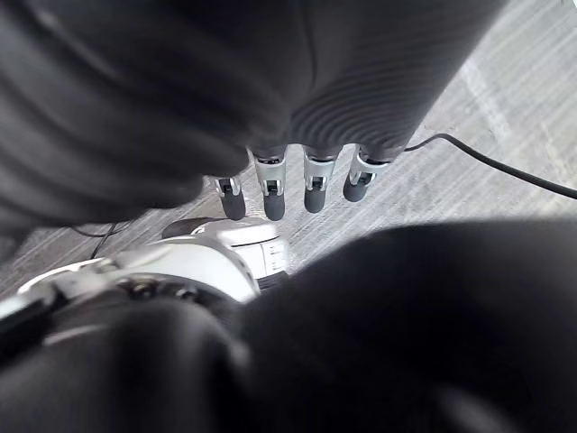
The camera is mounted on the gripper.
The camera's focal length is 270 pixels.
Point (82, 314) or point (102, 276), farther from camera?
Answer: point (102, 276)
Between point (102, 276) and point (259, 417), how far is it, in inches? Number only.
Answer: 4.4
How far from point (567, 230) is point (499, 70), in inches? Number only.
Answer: 36.4
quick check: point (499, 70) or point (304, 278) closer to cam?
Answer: point (304, 278)
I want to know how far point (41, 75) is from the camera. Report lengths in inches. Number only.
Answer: 1.6
